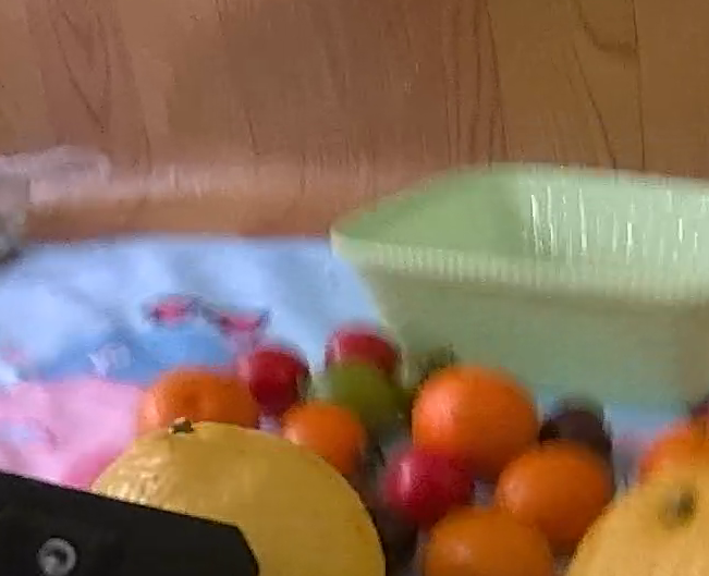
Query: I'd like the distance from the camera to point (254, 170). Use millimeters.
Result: 576
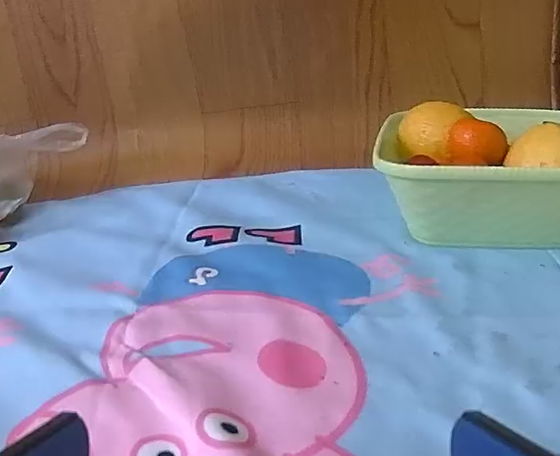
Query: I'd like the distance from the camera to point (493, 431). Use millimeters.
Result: 116
